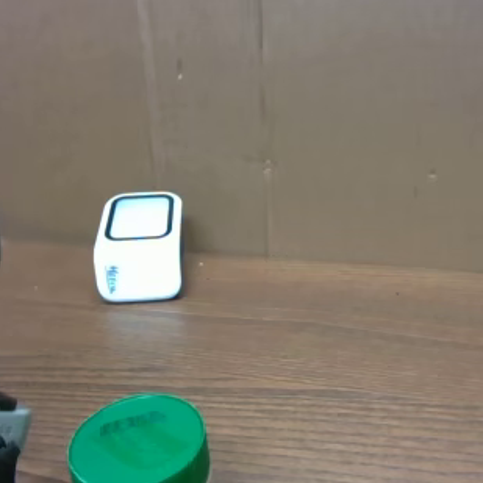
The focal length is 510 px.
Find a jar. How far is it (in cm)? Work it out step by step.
Location: (139, 477)
Edges: (71, 482), (212, 475)
Apparent size = √((212 − 71)² + (482 − 475)²) = 141 px
Physical size ≈ 6.4 cm
Depth = focal length × physical size / apparent size = 510 × 6.4 / 141 = 23.1 cm
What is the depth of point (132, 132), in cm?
63.5
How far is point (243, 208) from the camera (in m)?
0.643
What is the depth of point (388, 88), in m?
0.545
